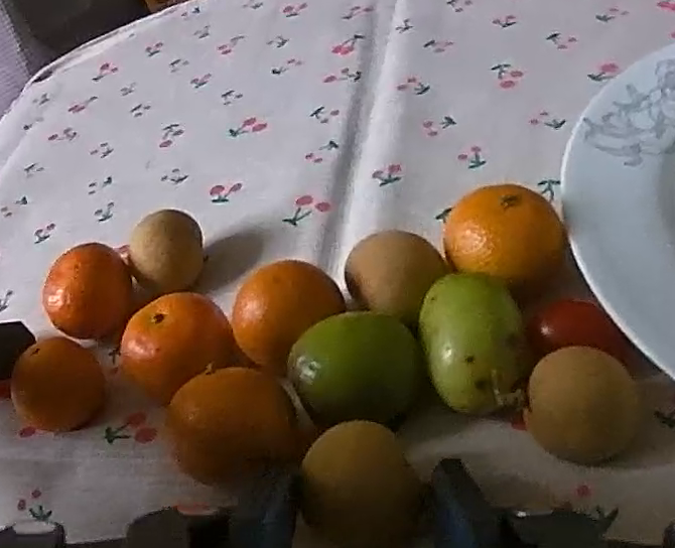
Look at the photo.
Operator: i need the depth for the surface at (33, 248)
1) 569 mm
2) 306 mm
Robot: 2
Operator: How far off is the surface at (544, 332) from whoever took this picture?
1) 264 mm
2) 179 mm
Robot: 2
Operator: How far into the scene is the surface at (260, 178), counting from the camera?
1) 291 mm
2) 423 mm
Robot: 1
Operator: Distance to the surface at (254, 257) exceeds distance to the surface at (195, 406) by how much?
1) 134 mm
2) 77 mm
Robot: 2
